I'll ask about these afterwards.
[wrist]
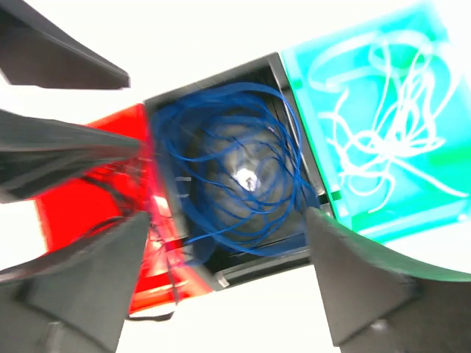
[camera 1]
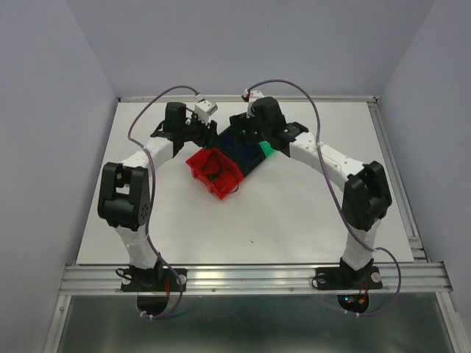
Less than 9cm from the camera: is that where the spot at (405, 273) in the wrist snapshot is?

yes

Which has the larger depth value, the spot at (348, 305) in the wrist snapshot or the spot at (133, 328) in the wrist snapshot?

the spot at (133, 328) in the wrist snapshot

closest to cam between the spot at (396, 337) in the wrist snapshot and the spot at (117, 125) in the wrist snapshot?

the spot at (396, 337) in the wrist snapshot

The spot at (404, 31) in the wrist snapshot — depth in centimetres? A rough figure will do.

23cm

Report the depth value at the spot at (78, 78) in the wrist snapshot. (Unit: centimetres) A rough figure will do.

18cm

